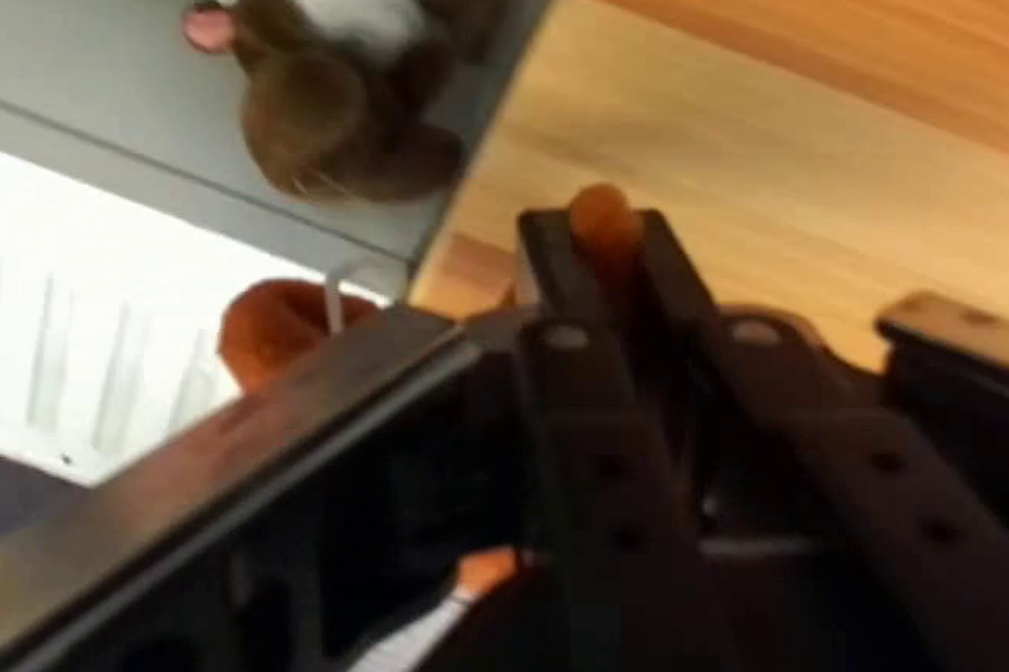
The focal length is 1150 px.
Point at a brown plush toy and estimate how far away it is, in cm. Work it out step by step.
Pixel: (332, 38)
Opposite edges: (244, 137), (438, 30)
Size in the image = sqrt((438 - 244)**2 + (137 - 30)**2) = 222 px
Real size ~ 4.6 cm
Distance from the camera = focal length * real size / size in the image = 1150 * 4.6 / 222 = 23.8 cm
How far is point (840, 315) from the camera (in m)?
0.209
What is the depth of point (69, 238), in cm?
25.5
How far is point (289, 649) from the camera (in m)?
0.100
